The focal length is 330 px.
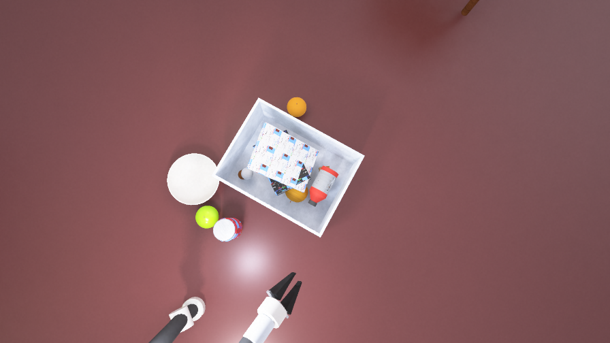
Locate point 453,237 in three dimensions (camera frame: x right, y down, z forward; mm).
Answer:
(547, 242, 1232)

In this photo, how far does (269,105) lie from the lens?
1110 mm

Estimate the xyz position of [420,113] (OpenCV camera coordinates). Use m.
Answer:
(0.446, -0.225, 1.293)

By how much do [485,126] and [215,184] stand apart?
3.439ft

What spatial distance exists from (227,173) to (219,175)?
80 mm

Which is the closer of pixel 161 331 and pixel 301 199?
pixel 161 331

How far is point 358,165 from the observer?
3.572 feet

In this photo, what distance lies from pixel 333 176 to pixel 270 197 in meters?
0.252

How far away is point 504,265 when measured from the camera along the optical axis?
1.221m

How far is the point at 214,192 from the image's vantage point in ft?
3.889

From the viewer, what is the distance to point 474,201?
1251 mm

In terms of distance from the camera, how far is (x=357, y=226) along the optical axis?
4.038 feet

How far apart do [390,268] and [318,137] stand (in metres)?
0.541

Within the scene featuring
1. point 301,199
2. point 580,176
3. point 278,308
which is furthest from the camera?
point 580,176

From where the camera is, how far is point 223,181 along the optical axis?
1073mm

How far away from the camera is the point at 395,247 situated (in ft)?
4.013

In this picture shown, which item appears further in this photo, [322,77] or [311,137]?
[322,77]

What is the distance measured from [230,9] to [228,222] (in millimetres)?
853

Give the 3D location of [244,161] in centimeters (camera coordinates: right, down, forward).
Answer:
(-22.8, -3.7, 125.2)

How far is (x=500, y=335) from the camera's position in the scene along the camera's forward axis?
118.9 cm

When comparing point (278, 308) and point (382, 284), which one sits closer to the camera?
point (278, 308)

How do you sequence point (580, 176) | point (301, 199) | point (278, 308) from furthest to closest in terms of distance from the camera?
point (580, 176) → point (301, 199) → point (278, 308)

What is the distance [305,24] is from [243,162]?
23.91 inches
